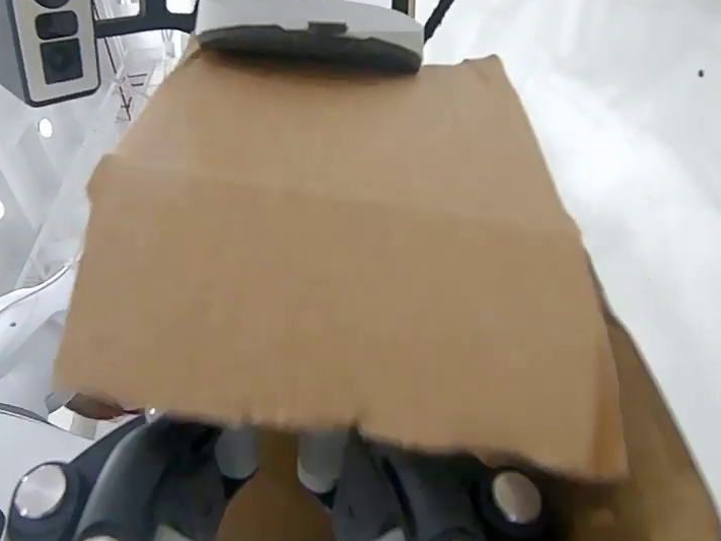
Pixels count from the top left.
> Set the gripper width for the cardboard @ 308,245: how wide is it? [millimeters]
79 millimeters
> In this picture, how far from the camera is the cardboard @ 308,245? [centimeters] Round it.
8 centimeters
